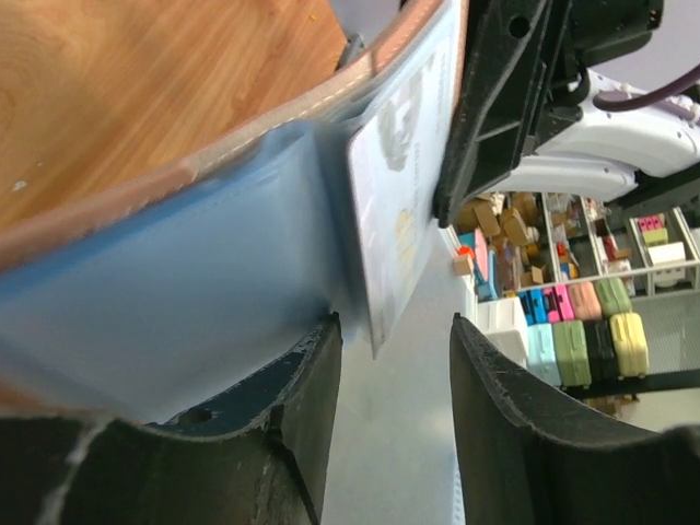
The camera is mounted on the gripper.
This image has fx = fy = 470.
### Estimate the distance from the camera to point (206, 81). Use centimeters. Answer in a sentence.
The image puts point (206, 81) at a depth of 36.1 cm.

### Estimate how far from the lens point (486, 42) is. Use centimeters. Answer in a sentence.
Point (486, 42) appears at a camera distance of 16.9 cm.

### Under 50 cm from the camera, point (592, 77)?
yep

### How far does point (116, 280) lie from the point of view of this shot in centimeters? Answer in a sentence.
Along the camera's viewing axis, point (116, 280) is 9.1 cm out.

### From the camera, how far is point (113, 225) in centimeters? Answer in a sentence.
Seen from the camera, point (113, 225) lies at a depth of 8.6 cm.

### What's the distance from my viewpoint to point (653, 252) in centimeters? Answer in a sentence.
Point (653, 252) appears at a camera distance of 413.1 cm.

